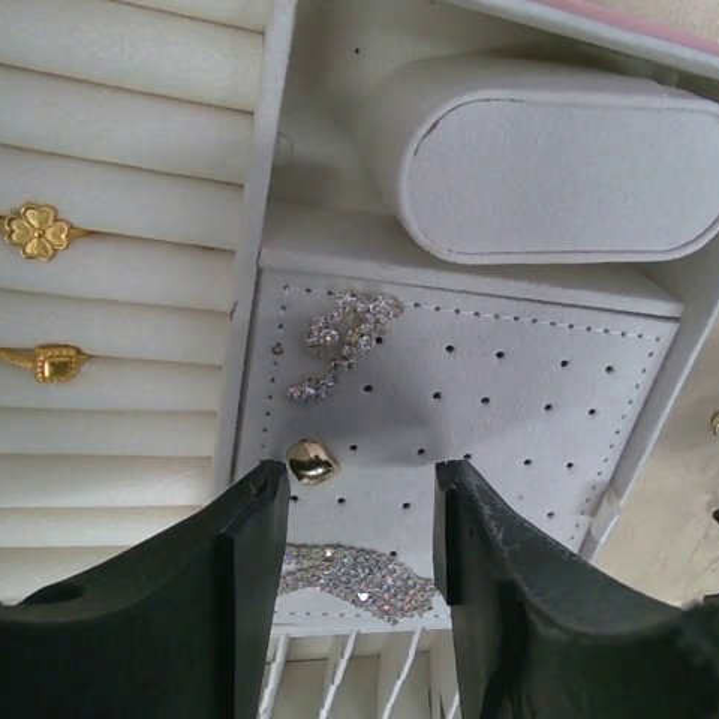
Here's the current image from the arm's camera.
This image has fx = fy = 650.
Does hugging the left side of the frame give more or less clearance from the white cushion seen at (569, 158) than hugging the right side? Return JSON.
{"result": "more"}
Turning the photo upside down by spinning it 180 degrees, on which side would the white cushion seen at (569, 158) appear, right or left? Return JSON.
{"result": "left"}
